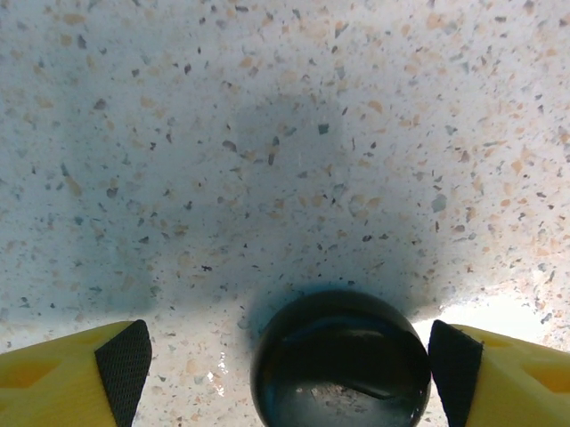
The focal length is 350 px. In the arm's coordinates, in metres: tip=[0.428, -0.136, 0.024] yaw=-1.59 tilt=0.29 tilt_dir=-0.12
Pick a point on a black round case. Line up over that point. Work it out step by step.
Black round case: pixel (340, 360)
Where the gripper would land: (289, 340)
Error right in the picture ≈ 0.013 m
Error up in the picture ≈ -0.002 m
Picture right, in the arm's axes = (cos(yaw), sin(yaw)) = (cos(-1.59), sin(-1.59)) = (-0.019, -1.000)
Picture up, in the arm's axes = (-sin(yaw), cos(yaw)) = (1.000, -0.019)
Move = error right × picture right + error up × picture up = 0.013 × (-0.019, -1.000) + (-0.002) × (1.000, -0.019) = (-0.002, -0.013) m
Target = tip + move = (0.428, -0.136) + (-0.002, -0.013) = (0.426, -0.149) m
Distance to move = √((-0.002)² + (-0.013)²) = 0.013 m
Lined up before moving (within 0.02 m)? 0.013 < 0.02, so yes
